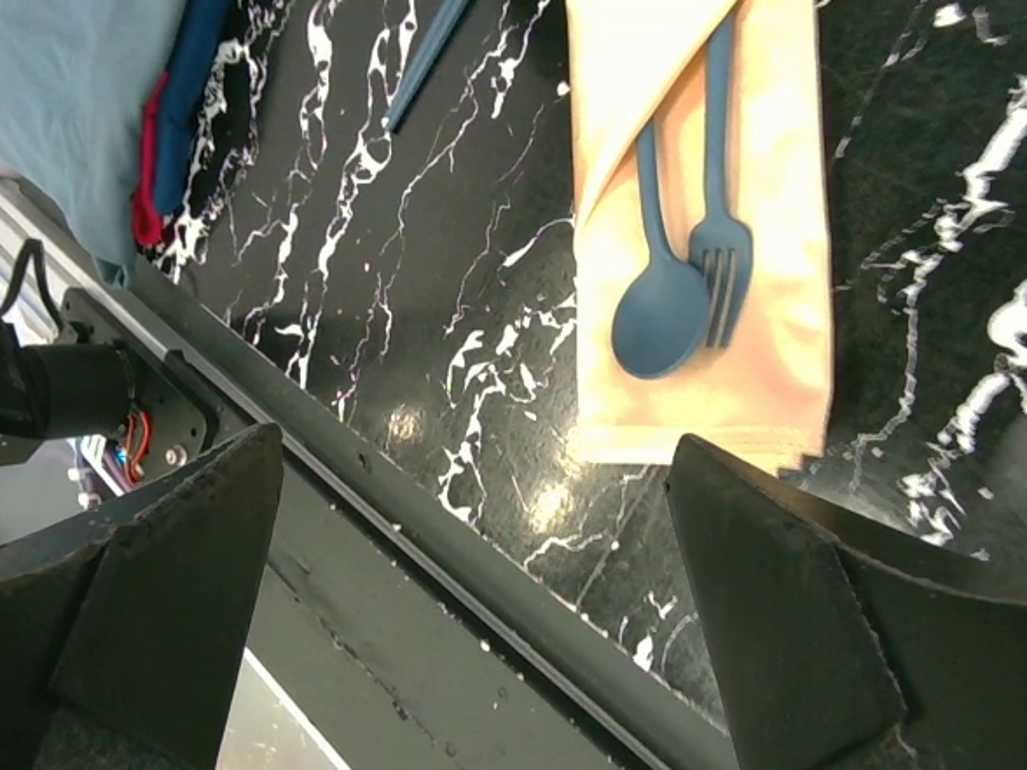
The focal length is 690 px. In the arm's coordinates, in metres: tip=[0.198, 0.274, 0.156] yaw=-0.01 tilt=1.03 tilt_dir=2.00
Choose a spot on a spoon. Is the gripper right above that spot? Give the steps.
Spoon: at (661, 323)
Going straight down, the gripper lands at: (661, 416)
Offset right in the image ≈ 0.002 m
Offset up in the image ≈ 0.033 m
Image right, in the arm's axes = (cos(yaw), sin(yaw)) = (cos(-0.01), sin(-0.01)) = (1.000, -0.010)
Image up, in the arm's axes = (-sin(yaw), cos(yaw)) = (0.010, 1.000)
Move = offset right · image right + offset up · image up = 0.002 · (1.000, -0.010) + 0.033 · (0.010, 1.000) = (0.002, 0.033) m
Target = tip + move = (0.198, 0.274) + (0.002, 0.033) = (0.200, 0.307) m
Distance to move = √(0.002² + 0.033²) = 0.033 m
Lined up (within 0.02 m)? 0.033 ≥ 0.02, so no
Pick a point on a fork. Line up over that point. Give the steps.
Fork: at (718, 238)
Going straight down, the gripper lands at: (661, 416)
Offset right in the image ≈ 0.019 m
Offset up in the image ≈ 0.064 m
Image right, in the arm's axes = (cos(yaw), sin(yaw)) = (cos(-0.01), sin(-0.01)) = (1.000, -0.010)
Image up, in the arm's axes = (-sin(yaw), cos(yaw)) = (0.010, 1.000)
Move = offset right · image right + offset up · image up = 0.019 · (1.000, -0.010) + 0.064 · (0.010, 1.000) = (0.020, 0.064) m
Target = tip + move = (0.198, 0.274) + (0.020, 0.064) = (0.218, 0.338) m
Distance to move = √(0.020² + 0.064²) = 0.067 m
Lined up before moving (within 0.02 m)? 0.067 ≥ 0.02, so no
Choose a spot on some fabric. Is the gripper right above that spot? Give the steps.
Fabric: at (645, 14)
Going straight down, the gripper lands at: (661, 416)
Offset right in the image ≈ -0.001 m
Offset up in the image ≈ 0.146 m
Image right, in the arm's axes = (cos(yaw), sin(yaw)) = (cos(-0.01), sin(-0.01)) = (1.000, -0.010)
Image up, in the arm's axes = (-sin(yaw), cos(yaw)) = (0.010, 1.000)
Move = offset right · image right + offset up · image up = -0.001 · (1.000, -0.010) + 0.146 · (0.010, 1.000) = (0.000, 0.146) m
Target = tip + move = (0.198, 0.274) + (0.000, 0.146) = (0.198, 0.420) m
Distance to move = √(0.000² + 0.146²) = 0.146 m
Lined up (within 0.02 m)? 0.146 ≥ 0.02, so no
